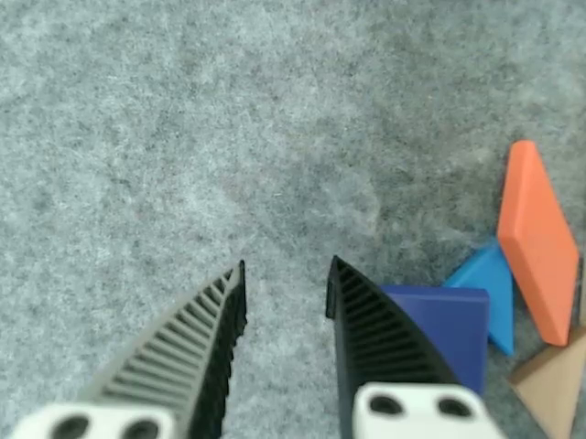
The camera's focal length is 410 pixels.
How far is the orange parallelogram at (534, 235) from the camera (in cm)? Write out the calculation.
True size ≈ 5.7 cm
Edges: (507, 168), (570, 322)
Apparent size = √((570 − 507)² + (322 − 168)²) = 166 px
Depth = focal length × true size / apparent size = 410 × 5.7 / 166 = 14.1 cm
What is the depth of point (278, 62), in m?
0.15
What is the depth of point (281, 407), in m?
0.16
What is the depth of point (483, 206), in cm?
15.6
